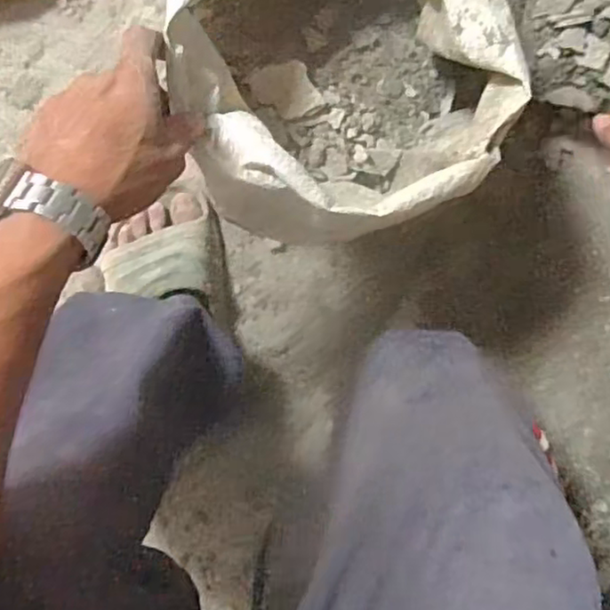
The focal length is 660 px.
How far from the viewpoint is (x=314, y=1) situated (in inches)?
23.40

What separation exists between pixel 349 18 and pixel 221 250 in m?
0.268

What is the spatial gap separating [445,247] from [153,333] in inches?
12.25

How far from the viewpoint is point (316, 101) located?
0.486m

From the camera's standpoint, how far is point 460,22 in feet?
1.413

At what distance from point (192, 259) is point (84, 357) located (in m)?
0.187

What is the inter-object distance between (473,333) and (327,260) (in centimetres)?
16.1

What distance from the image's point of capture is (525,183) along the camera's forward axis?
653mm

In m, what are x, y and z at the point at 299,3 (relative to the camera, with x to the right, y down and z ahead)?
(-0.006, -0.291, 0.590)

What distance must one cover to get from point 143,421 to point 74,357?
68mm

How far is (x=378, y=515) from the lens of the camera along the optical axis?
0.428m

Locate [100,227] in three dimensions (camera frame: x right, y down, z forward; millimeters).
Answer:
(-90, -37, 290)

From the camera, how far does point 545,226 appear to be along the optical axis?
662 mm

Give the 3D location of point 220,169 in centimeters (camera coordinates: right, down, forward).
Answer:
(-5.2, -8.6, 39.8)

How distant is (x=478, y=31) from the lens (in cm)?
42.2

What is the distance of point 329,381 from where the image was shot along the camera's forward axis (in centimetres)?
68.5

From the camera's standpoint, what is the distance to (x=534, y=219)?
0.660 meters
